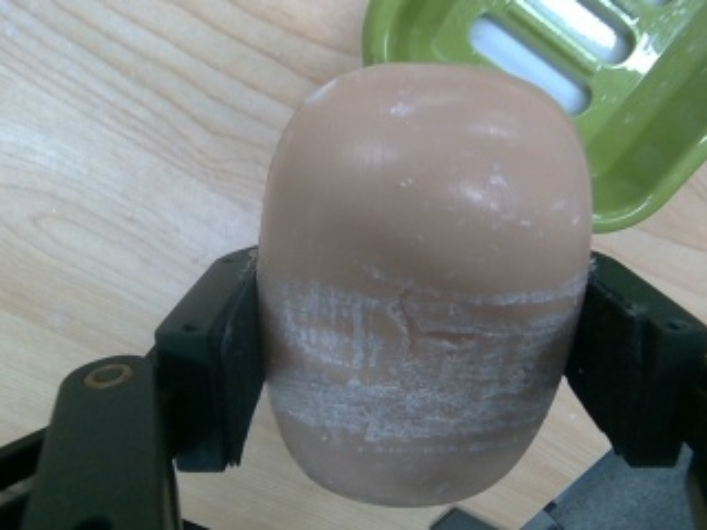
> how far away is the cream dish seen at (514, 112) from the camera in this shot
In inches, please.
cream dish not visible
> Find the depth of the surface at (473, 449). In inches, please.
3.1
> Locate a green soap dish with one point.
(632, 122)
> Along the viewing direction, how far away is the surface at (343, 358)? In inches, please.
3.0
